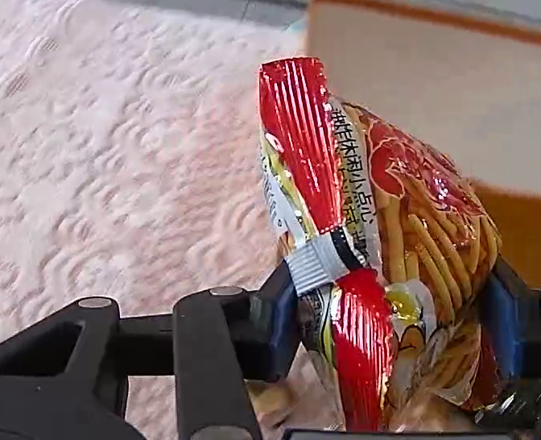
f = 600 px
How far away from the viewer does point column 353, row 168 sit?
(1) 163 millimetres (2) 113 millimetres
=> 2
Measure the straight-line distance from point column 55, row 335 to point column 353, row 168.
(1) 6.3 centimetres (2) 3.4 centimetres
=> 1
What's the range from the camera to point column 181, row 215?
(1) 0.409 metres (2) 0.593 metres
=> 1
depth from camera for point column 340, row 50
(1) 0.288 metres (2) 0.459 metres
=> 2
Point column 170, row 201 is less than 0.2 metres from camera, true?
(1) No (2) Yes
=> 1
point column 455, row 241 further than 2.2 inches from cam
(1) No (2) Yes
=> 2
